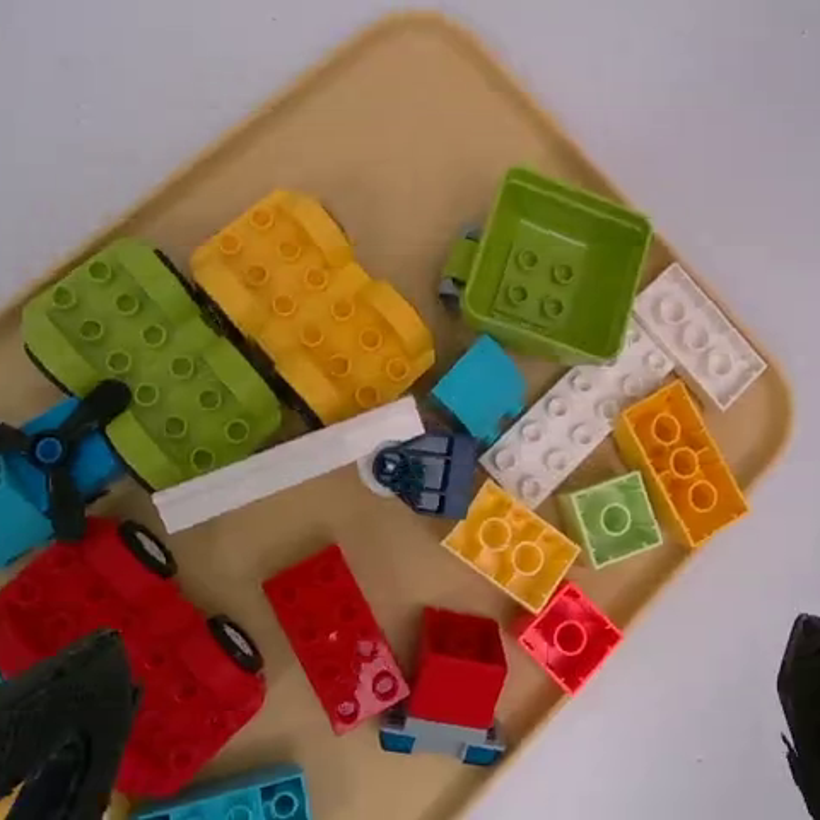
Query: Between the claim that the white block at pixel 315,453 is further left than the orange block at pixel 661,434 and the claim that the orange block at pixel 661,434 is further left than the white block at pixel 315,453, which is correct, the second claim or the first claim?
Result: the first claim
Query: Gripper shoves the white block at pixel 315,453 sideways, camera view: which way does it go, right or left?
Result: left
